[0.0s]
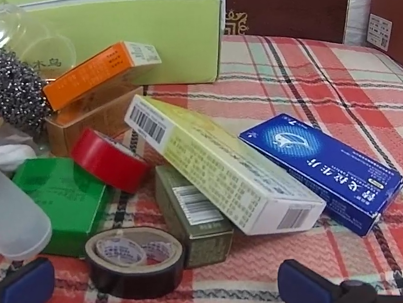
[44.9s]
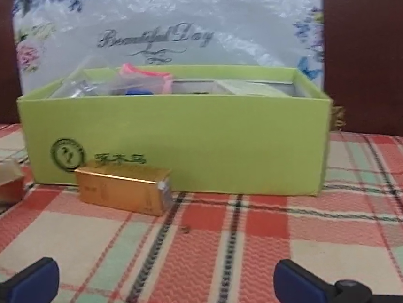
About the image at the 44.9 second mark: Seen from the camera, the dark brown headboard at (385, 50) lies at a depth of 39 centimetres.
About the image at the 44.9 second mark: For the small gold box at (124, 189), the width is 4 centimetres.
